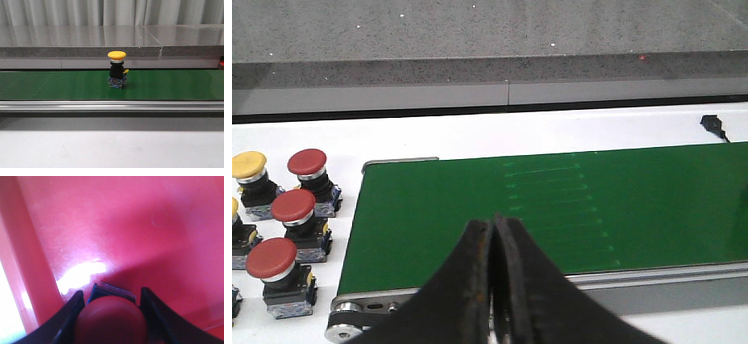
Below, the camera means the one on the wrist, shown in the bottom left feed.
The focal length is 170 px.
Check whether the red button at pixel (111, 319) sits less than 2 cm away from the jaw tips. no
